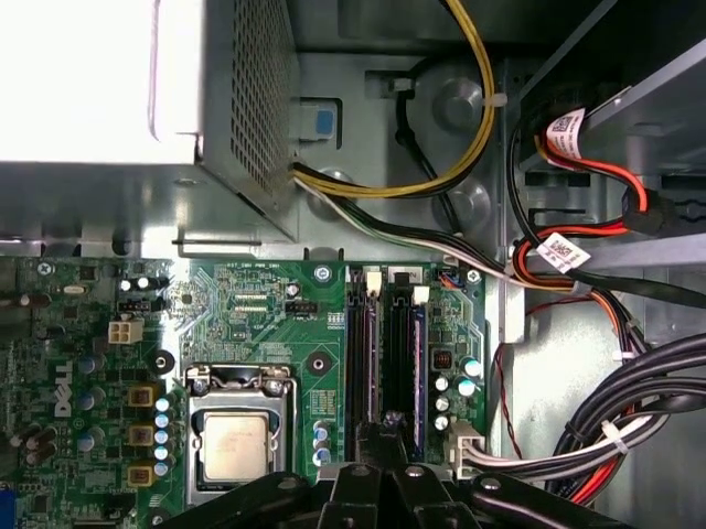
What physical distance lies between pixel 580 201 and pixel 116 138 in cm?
21.6

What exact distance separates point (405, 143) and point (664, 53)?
12.0cm

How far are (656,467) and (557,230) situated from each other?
160 mm

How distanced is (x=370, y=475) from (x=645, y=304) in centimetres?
13.6

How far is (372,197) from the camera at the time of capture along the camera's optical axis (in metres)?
0.190

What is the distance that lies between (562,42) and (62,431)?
0.992ft

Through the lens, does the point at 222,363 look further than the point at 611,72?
Yes

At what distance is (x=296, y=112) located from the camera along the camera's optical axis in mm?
208

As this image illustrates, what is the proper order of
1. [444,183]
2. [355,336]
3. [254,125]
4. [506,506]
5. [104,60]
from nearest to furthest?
[104,60], [506,506], [254,125], [444,183], [355,336]

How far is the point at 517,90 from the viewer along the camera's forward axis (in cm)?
22.1

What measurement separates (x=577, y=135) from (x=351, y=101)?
115 millimetres

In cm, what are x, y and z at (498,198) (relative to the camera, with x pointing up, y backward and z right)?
(3.6, -22.4, 7.4)

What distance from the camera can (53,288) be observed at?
20.8 cm

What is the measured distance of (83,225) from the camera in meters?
0.160

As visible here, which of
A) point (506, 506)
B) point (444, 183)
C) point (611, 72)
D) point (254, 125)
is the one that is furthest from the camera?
point (444, 183)

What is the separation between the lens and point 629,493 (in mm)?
231

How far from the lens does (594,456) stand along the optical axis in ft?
0.514

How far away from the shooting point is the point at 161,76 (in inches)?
2.75

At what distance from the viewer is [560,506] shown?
91 mm

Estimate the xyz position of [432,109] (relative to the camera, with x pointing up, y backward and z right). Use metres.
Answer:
(0.083, -0.226, 0.041)

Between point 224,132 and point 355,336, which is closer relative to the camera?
point 224,132

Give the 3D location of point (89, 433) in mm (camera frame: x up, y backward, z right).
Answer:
(-78, -204, -125)

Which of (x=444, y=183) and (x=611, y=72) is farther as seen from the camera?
(x=444, y=183)
